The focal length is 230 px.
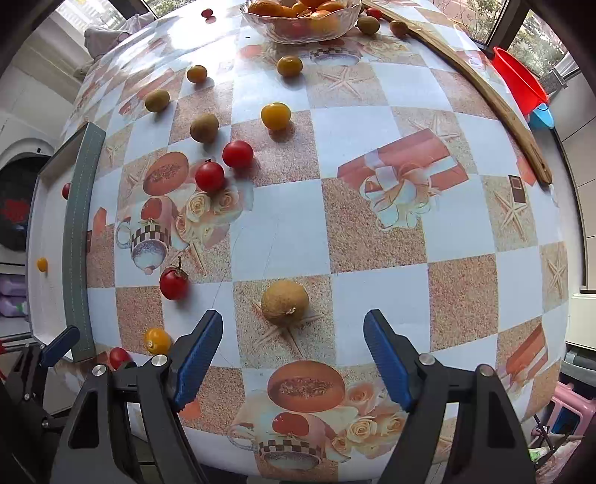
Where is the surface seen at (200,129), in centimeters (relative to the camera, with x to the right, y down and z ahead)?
(-7.0, -9.6, 14.7)

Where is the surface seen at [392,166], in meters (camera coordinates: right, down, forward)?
(0.070, -0.062, 0.141)

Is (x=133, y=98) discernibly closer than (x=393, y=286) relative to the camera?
No

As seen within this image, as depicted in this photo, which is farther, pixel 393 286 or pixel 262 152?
pixel 262 152

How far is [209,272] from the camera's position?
0.508 ft

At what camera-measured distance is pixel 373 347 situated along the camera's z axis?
0.319ft

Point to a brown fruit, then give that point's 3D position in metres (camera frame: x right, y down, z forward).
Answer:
(284,302), at (-0.004, 0.026, 0.121)

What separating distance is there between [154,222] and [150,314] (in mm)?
77

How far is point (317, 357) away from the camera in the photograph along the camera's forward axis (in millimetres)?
138

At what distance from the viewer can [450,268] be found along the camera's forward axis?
13.0 centimetres

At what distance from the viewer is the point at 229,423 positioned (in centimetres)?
13.8

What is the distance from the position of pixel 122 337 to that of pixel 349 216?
22.7 centimetres

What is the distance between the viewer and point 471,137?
0.431 feet

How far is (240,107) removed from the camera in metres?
0.164

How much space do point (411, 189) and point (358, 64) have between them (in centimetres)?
13.4

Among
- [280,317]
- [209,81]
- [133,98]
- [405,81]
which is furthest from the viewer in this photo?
[133,98]

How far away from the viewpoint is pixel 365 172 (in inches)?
5.65

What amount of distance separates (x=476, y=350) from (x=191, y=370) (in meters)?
0.184
